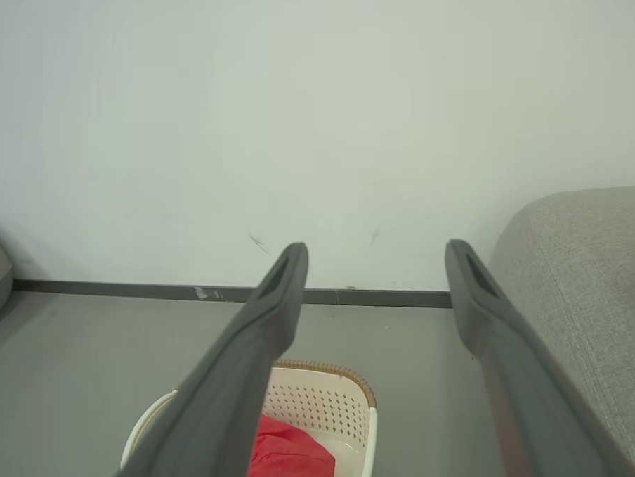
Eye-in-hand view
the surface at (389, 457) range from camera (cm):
50.7
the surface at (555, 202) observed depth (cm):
39.0
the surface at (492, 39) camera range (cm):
42.7
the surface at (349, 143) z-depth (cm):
57.0
